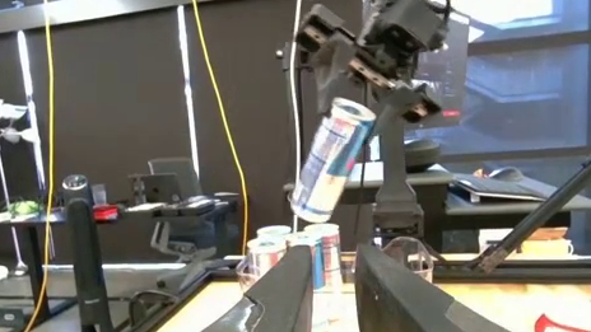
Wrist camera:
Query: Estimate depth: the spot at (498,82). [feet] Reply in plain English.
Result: Roughly 10.0 feet.
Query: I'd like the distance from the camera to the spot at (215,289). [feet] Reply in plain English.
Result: Around 2.4 feet.
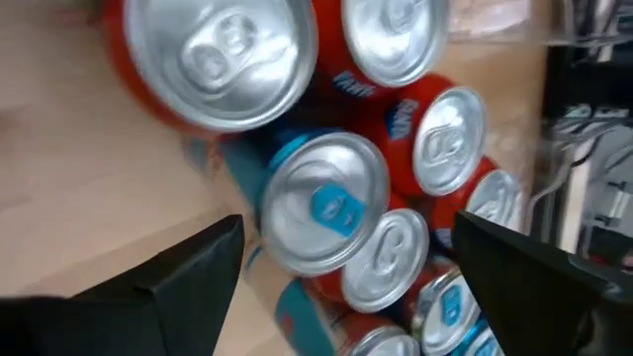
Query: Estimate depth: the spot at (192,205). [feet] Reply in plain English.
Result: Roughly 0.7 feet.
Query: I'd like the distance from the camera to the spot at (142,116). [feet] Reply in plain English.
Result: Around 0.6 feet.
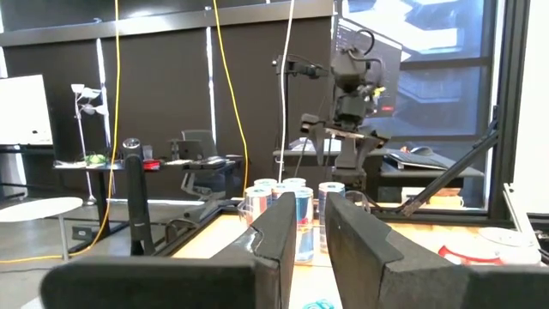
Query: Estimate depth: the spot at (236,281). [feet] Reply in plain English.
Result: Roughly 0.1 feet.
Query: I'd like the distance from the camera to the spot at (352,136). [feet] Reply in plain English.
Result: Around 1.9 feet.
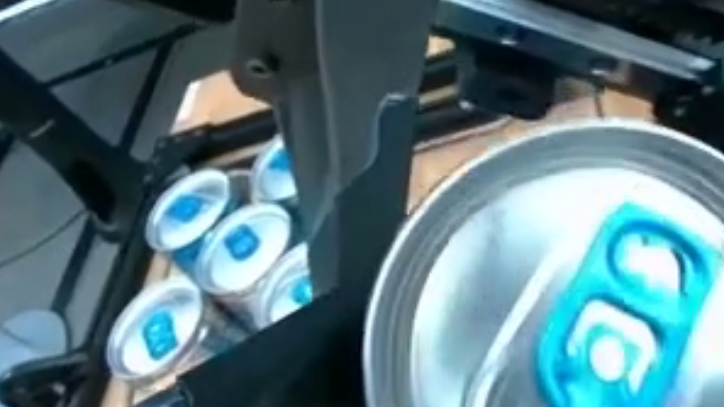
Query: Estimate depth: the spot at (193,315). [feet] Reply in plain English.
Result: Roughly 1.2 feet.
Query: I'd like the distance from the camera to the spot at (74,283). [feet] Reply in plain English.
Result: Around 7.2 feet.
